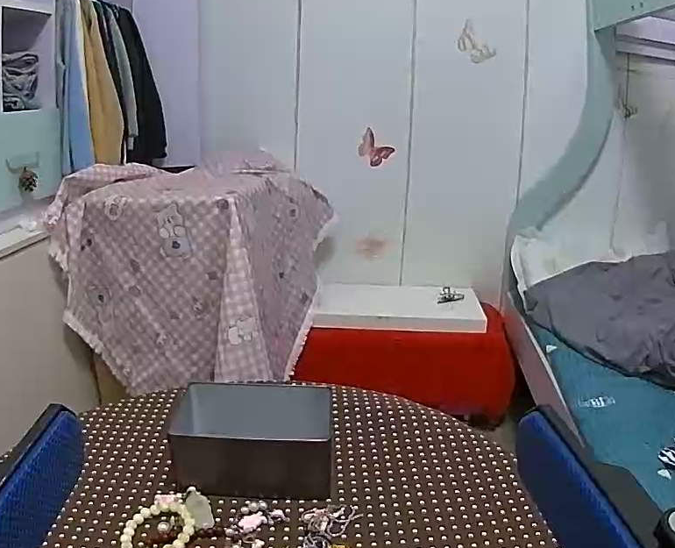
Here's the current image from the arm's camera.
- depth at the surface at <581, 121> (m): 1.7
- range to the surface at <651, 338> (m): 1.2
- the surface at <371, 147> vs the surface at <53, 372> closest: surface at <53, 372>
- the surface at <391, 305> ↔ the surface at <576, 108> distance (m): 0.9
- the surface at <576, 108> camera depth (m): 1.7
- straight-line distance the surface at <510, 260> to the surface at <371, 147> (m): 0.6
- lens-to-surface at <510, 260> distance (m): 1.8
